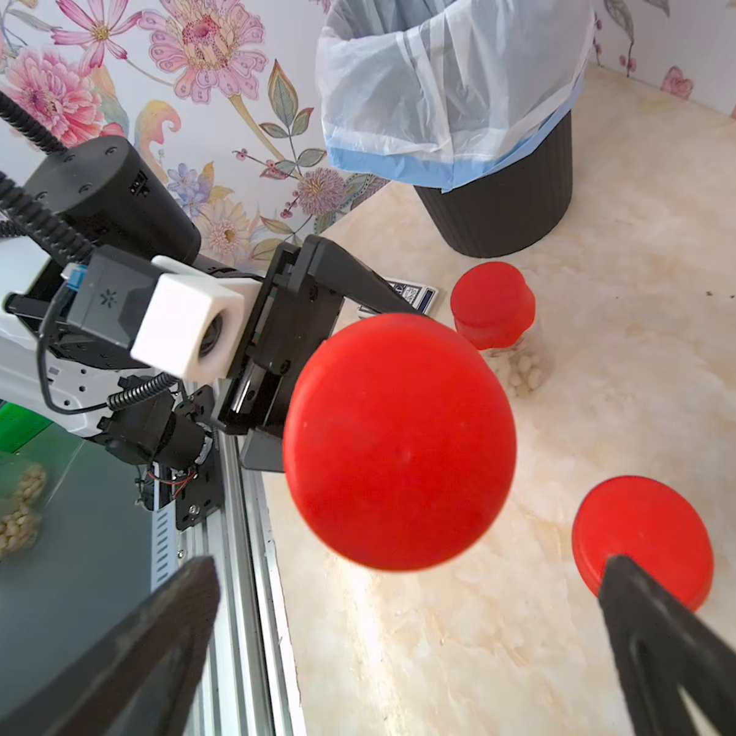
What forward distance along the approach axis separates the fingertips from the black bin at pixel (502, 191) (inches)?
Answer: approximately 16.0 in
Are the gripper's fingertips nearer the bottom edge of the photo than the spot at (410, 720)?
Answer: no
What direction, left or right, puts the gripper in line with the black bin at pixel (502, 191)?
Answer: right
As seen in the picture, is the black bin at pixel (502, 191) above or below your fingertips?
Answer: above
